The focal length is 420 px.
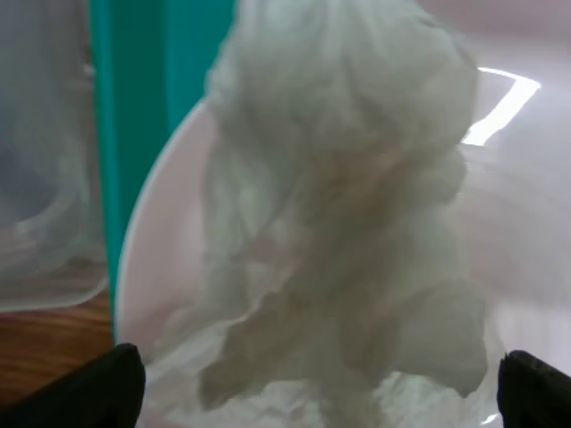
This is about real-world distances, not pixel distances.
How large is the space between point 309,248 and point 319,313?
0.061 feet

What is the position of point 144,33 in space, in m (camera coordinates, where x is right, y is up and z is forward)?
(-0.043, 0.055, 0.132)

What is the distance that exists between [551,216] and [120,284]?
0.407 feet

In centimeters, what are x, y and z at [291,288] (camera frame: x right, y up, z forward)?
(0.2, -2.1, 11.7)

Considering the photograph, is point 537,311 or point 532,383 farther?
point 537,311

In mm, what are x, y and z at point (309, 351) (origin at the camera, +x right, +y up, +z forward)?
(7, -39, 117)

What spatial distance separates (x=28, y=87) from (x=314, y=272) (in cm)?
11.1

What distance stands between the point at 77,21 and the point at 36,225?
6.9 centimetres

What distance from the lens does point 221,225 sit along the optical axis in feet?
0.40

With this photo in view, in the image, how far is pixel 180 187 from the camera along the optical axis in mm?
120

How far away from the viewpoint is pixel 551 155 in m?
0.11

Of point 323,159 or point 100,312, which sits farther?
point 100,312

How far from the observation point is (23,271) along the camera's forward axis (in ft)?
0.52

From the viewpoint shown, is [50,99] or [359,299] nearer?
[359,299]

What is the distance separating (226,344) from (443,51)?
9.9cm

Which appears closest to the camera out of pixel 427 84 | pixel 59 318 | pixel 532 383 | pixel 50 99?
pixel 532 383

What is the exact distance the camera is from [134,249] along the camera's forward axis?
122 mm

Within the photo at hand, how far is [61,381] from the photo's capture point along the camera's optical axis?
76mm

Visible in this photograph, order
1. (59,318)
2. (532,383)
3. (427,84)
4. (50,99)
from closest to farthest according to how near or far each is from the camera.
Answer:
1. (532,383)
2. (427,84)
3. (50,99)
4. (59,318)

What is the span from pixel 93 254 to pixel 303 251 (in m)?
0.08

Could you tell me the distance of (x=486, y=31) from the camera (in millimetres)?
97

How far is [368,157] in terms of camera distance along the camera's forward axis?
11.0 centimetres

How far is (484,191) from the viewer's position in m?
0.11
